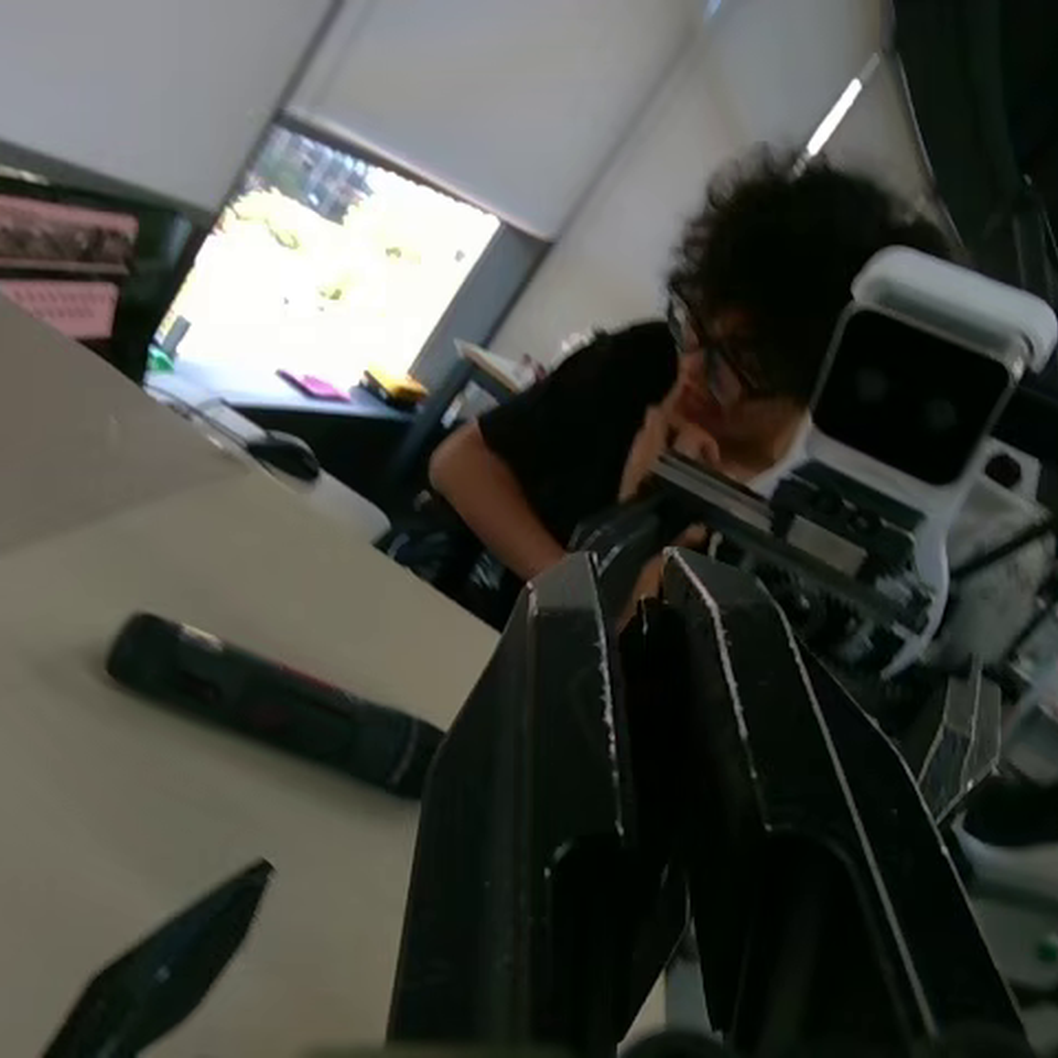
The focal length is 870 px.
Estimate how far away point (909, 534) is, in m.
0.207
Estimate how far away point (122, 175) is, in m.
0.929
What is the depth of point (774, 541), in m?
0.209
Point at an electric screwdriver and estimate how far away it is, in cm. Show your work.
Position in the image: (181, 666)
Opposite edges: (259, 738), (287, 668)
Apparent span = √((287 - 259)² + (738 - 668)²) = 75 px
Physical span ≈ 3.2 cm
Depth = focal length · physical span / apparent span = 870 · 3.2 / 75 = 37.1 cm
